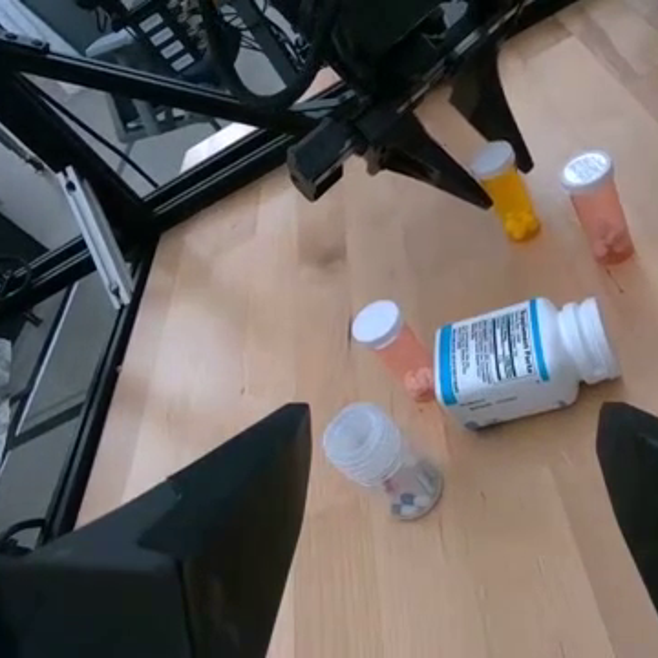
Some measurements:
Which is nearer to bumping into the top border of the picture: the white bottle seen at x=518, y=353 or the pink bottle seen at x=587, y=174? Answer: The pink bottle.
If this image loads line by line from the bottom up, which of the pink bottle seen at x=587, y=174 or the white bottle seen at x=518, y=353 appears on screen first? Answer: The white bottle.
